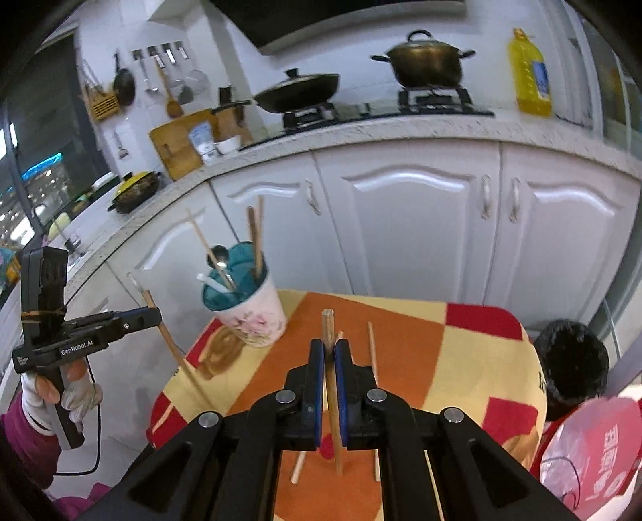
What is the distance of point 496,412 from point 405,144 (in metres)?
0.51

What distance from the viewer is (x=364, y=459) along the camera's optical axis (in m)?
0.23

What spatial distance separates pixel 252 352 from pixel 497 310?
0.42 metres

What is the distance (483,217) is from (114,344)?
3.497 ft

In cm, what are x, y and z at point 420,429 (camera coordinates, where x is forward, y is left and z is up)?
(6.5, -3.1, -4.7)

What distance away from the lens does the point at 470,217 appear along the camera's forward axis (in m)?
0.49

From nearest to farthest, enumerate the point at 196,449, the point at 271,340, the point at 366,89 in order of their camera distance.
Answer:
the point at 196,449
the point at 271,340
the point at 366,89

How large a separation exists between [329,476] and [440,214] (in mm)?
565

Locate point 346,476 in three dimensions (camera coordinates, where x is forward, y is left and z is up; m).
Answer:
(0.222, -0.026, -0.223)

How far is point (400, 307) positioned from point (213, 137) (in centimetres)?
111.2

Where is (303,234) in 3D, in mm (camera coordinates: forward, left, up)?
(777, 62, 160)

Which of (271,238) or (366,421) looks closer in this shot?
(366,421)

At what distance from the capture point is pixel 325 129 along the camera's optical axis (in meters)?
0.50

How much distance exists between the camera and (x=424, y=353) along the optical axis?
0.32 m

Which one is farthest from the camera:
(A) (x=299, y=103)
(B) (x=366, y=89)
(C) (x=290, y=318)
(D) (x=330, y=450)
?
(B) (x=366, y=89)

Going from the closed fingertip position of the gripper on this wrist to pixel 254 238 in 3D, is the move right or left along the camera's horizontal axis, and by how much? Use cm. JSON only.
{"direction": "left", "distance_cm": 10.3}

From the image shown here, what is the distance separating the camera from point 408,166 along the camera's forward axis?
0.48 m

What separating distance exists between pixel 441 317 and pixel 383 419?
12.82 inches

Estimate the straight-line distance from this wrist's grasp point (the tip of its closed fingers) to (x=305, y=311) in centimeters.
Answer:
32.0

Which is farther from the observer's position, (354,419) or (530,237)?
(530,237)

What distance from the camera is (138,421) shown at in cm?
58.8

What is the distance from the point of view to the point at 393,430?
6.2 centimetres

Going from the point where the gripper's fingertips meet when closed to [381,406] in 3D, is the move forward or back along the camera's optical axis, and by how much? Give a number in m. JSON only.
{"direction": "back", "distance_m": 0.056}

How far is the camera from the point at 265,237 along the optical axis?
870 millimetres

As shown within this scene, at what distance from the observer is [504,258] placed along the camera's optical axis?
51.0cm

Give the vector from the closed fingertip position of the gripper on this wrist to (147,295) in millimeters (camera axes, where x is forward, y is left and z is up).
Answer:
(79, 183, 26)

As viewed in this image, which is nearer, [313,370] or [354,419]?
[354,419]
